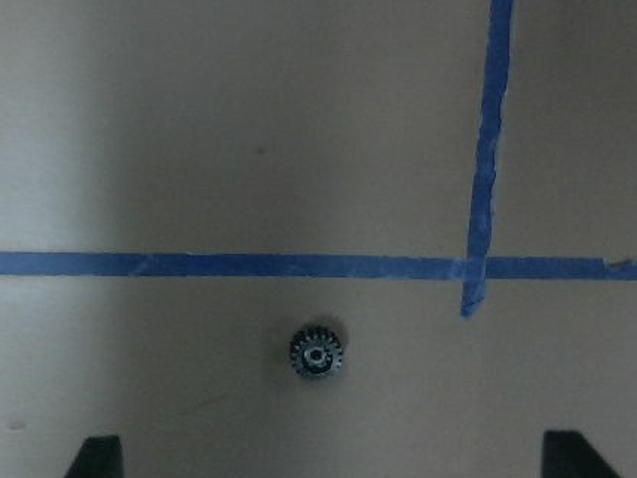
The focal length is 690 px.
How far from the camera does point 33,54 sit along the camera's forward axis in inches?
10.07

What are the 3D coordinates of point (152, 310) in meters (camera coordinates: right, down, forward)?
(-0.070, 0.030, 0.287)

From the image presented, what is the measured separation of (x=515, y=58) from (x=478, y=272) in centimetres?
8.9

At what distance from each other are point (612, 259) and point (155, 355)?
199mm

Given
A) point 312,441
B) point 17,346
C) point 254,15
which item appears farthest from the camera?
point 312,441

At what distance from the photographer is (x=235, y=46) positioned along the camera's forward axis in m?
0.264

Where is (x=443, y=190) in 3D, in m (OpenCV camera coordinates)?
(0.051, -0.020, 0.288)

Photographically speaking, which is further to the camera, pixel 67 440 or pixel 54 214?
pixel 67 440

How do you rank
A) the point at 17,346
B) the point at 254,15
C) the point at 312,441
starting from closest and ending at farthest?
1. the point at 254,15
2. the point at 17,346
3. the point at 312,441

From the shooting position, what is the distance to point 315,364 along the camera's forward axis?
29.4 centimetres

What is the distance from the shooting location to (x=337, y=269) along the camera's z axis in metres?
0.291

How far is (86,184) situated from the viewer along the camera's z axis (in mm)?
271

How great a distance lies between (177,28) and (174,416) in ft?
0.536

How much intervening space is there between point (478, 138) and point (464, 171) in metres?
0.014

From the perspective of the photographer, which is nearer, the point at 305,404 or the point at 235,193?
the point at 235,193

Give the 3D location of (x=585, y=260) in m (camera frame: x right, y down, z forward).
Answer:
(0.114, 0.009, 0.302)

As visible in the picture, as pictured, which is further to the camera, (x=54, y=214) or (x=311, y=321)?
(x=311, y=321)

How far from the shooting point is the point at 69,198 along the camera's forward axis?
0.890 ft

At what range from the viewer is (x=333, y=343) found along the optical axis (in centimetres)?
29.2

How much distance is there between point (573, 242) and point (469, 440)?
0.325ft

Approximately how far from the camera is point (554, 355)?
31.2 centimetres

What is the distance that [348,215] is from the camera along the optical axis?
28.6 centimetres

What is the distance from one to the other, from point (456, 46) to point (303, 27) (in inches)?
2.41
